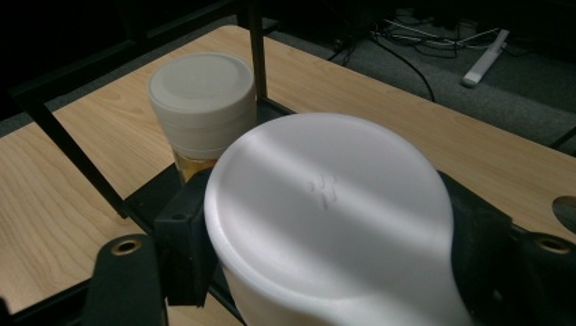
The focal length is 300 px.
1. is point (154,93) closer than 9.7 centimetres to the camera
Return a boolean.
false
2. is point (59,212) closer than 22 centimetres to the camera
Return a boolean.
false
3. is point (34,192) closer than 50 centimetres to the camera
Return a boolean.
true
4. is point (98,307) closer than 12 centimetres to the camera
Return a boolean.
true
